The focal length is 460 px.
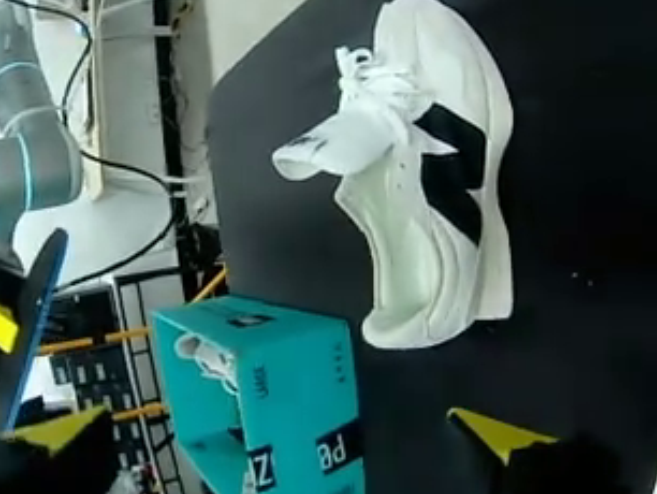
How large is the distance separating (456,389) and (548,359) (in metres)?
0.114

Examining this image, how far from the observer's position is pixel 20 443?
0.066m

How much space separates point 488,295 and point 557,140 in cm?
13.1

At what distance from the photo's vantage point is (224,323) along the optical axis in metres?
0.601

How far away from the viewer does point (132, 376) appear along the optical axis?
2.524 m

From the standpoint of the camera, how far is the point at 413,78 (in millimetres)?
318

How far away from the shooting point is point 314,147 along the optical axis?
28.3cm

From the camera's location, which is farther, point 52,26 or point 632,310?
point 52,26

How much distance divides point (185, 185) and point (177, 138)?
40.2cm

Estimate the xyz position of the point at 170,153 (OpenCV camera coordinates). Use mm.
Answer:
(-1207, -733, 3298)

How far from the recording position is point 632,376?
0.875 feet

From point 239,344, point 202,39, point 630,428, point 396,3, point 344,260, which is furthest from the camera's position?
point 202,39

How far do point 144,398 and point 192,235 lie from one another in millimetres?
1313

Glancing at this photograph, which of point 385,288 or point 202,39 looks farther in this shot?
point 202,39

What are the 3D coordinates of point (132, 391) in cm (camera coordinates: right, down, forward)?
(-124.1, 93.3, 259.2)

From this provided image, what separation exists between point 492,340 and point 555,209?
0.130m

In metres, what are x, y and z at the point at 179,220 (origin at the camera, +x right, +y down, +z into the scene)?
(-1.121, -0.208, 3.282)

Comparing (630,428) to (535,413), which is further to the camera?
(535,413)

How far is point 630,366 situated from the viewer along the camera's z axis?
0.880ft

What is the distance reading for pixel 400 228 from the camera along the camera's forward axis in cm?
32.7

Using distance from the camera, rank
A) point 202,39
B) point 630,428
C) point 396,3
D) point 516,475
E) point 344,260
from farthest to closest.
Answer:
point 202,39
point 344,260
point 396,3
point 630,428
point 516,475

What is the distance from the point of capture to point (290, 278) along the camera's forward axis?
25.69 inches

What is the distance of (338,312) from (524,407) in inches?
10.78
